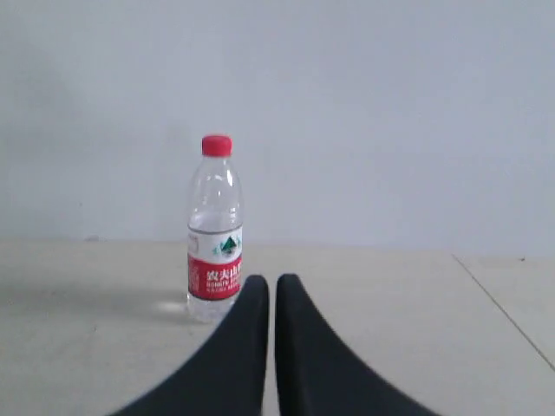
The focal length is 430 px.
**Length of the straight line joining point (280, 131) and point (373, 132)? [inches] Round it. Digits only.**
5

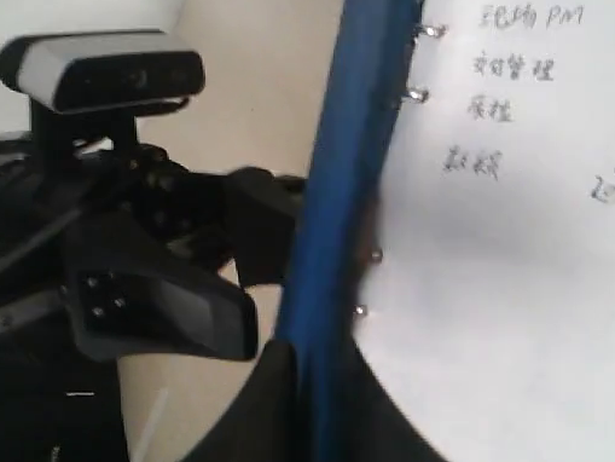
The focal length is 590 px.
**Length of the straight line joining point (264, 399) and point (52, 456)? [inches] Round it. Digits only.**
23

